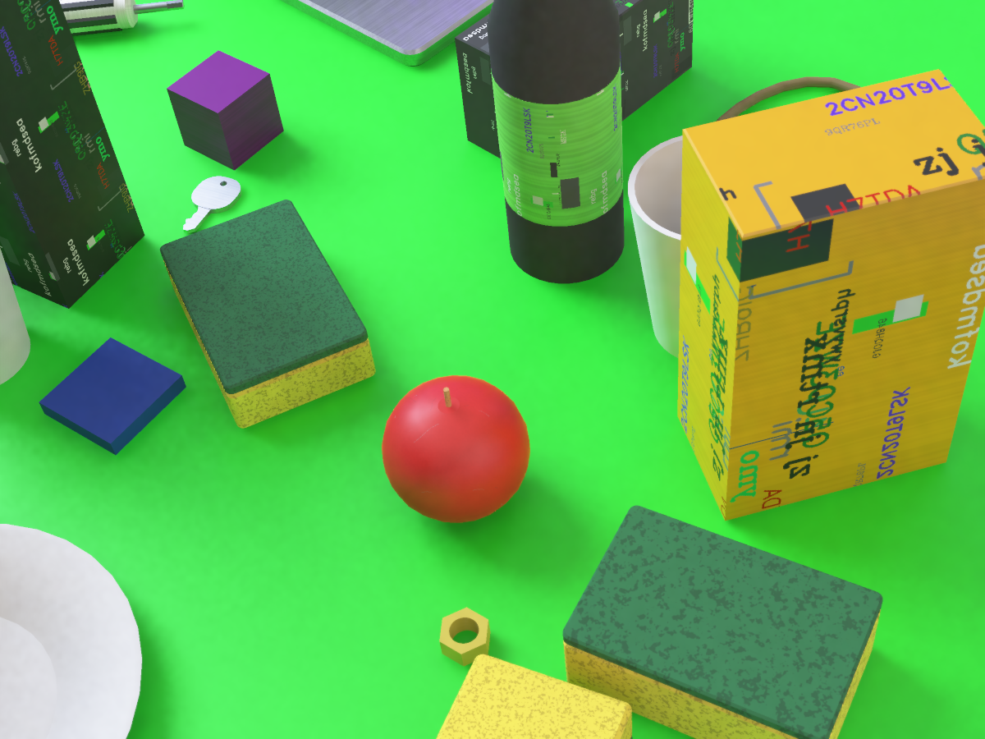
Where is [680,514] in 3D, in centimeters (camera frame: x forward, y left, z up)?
(63.4, -8.3, -6.4)

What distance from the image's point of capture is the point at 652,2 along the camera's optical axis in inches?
30.60

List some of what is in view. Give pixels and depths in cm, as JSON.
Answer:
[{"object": "sponge", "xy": [268, 313], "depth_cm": 69.3}, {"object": "nut", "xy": [461, 624], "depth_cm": 60.1}]

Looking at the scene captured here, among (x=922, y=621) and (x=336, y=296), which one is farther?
(x=336, y=296)

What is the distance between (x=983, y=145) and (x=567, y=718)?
261mm

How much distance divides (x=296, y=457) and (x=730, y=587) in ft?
0.724

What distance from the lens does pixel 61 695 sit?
595 mm

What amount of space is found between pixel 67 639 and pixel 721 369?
0.296 metres

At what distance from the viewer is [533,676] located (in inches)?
21.86

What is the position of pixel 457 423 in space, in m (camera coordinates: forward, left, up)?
(0.603, 0.015, -0.023)

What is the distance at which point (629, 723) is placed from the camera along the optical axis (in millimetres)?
548

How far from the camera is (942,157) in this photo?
20.43 inches

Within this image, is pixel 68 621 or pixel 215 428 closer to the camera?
pixel 68 621

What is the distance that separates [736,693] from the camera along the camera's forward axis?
0.531 m

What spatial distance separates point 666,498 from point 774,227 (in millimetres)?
176

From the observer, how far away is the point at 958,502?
2.053ft

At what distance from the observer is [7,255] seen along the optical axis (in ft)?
2.448

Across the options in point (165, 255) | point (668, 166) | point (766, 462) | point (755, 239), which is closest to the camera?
point (755, 239)
